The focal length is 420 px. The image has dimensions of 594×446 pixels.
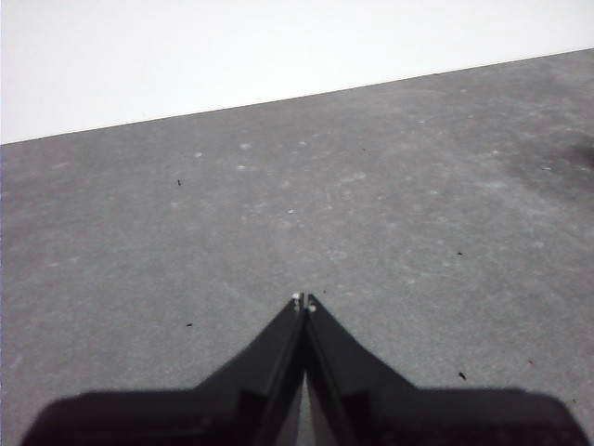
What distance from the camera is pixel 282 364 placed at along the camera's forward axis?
89 millimetres

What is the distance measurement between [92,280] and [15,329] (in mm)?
64

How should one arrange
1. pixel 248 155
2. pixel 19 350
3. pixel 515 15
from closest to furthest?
pixel 19 350, pixel 248 155, pixel 515 15

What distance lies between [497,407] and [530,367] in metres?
0.237

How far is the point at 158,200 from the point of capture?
47.4 cm

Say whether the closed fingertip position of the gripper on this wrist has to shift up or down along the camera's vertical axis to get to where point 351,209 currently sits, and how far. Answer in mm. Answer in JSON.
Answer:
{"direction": "up", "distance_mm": 41}

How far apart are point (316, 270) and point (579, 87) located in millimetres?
628

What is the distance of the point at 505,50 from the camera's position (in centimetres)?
86.1

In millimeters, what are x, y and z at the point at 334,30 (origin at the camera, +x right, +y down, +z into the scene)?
(54, -341, 746)

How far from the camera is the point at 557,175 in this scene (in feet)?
1.489

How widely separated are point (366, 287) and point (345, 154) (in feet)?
0.853

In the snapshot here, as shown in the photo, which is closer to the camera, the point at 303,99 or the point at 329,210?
the point at 329,210

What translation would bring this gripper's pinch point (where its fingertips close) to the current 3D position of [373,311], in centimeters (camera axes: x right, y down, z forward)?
(5.0, 3.6, 16.9)

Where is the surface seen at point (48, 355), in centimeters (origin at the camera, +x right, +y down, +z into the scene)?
(-17.5, 9.0, 29.0)

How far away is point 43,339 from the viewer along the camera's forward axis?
30.4 cm

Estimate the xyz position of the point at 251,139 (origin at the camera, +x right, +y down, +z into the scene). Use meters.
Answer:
(-0.076, -0.123, 0.616)

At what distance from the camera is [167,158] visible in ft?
1.901

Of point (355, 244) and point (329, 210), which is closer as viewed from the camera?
point (355, 244)

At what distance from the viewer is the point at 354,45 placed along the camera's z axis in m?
0.769

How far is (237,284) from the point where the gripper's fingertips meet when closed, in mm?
215

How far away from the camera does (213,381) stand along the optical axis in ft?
0.271

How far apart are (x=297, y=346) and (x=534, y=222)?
344 mm

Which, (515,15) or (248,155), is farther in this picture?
(515,15)

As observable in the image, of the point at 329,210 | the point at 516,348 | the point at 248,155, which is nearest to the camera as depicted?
the point at 516,348

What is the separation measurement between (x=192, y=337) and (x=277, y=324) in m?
0.206

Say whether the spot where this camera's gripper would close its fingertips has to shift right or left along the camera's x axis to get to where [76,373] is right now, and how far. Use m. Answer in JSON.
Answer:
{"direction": "left", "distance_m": 0.148}

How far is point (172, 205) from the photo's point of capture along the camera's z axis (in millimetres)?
461
